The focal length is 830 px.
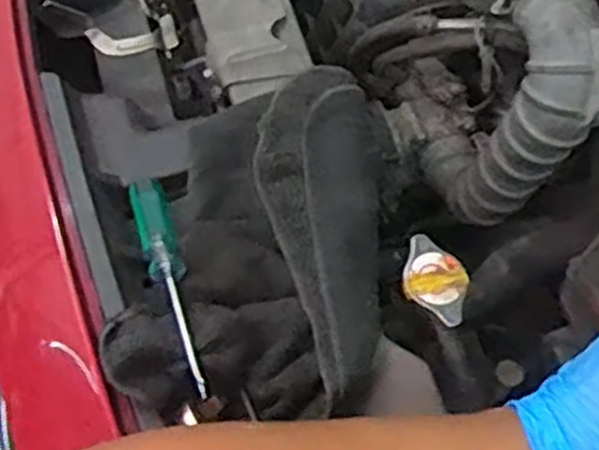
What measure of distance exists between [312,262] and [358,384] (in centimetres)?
8.4

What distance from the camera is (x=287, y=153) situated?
577 millimetres

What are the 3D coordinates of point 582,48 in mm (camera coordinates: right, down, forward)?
(196, -122, 578)

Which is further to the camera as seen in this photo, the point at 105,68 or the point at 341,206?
the point at 105,68

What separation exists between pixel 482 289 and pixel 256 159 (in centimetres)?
20.8

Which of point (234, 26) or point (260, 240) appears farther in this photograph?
point (234, 26)

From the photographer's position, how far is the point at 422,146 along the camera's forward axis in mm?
783

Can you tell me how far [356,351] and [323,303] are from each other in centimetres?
3.6

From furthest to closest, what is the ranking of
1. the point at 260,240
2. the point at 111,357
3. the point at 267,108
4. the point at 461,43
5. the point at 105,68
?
the point at 461,43 → the point at 105,68 → the point at 267,108 → the point at 260,240 → the point at 111,357

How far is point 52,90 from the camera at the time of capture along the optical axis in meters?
0.61

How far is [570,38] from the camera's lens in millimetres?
577

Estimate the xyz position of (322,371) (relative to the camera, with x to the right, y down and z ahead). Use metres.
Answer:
(0.014, 0.089, 0.502)

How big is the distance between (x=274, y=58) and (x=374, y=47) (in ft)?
0.50

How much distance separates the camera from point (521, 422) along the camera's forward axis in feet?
1.50

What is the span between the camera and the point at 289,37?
652 millimetres

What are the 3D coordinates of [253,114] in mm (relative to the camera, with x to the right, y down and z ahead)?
(-33, -80, 598)

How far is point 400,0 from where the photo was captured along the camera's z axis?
2.483 feet

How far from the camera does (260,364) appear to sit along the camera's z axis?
52.0 centimetres

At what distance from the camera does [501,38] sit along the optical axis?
0.72 metres

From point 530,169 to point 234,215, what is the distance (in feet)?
0.81

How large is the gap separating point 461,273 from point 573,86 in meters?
0.16

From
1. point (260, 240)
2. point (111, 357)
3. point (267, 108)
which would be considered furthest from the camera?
point (267, 108)

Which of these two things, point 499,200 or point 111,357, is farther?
point 499,200
